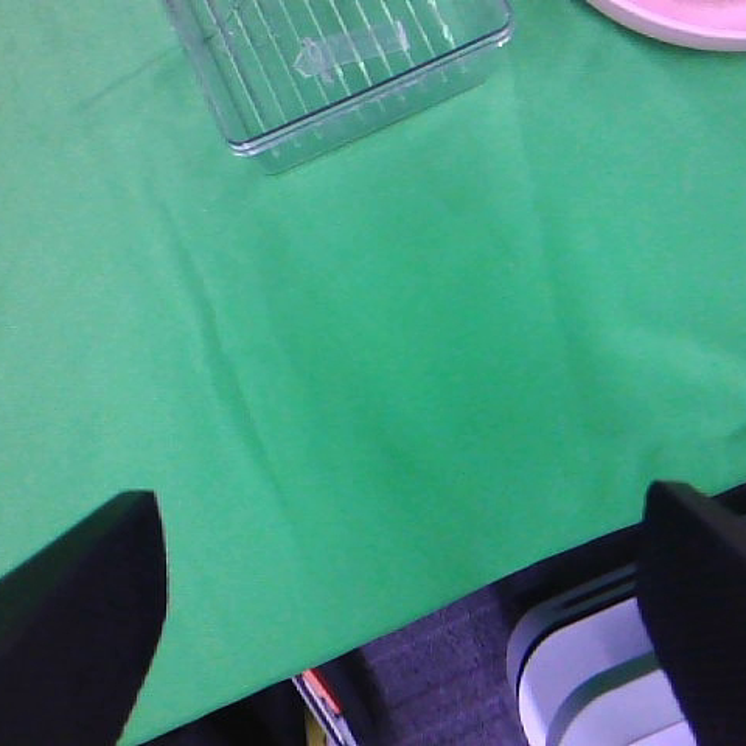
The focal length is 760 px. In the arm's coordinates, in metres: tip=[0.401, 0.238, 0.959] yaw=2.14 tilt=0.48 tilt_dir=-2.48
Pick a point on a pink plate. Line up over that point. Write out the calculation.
Pink plate: at (701, 24)
Spot straight below the gripper: (411, 468)
Gap right in the picture ≈ 0.132 m
Gap up in the picture ≈ 0.206 m
Picture right, in the arm's axes = (cos(yaw), sin(yaw)) = (cos(2.14), sin(2.14)) = (-0.539, 0.842)
Picture up, in the arm's axes = (-sin(yaw), cos(yaw)) = (-0.842, -0.539)
Move = gap right × picture right + gap up × picture up = 0.132 × (-0.539, 0.842) + 0.206 × (-0.842, -0.539) = (-0.245, 0.000) m
Goal = tip + move = (0.401, 0.238) + (-0.245, 0.000) = (0.156, 0.238) m
Length of the move = √((-0.245)² + 0.000²) = 0.245 m
Already lined up (within 0.02 m)? 0.245 ≥ 0.02, so no
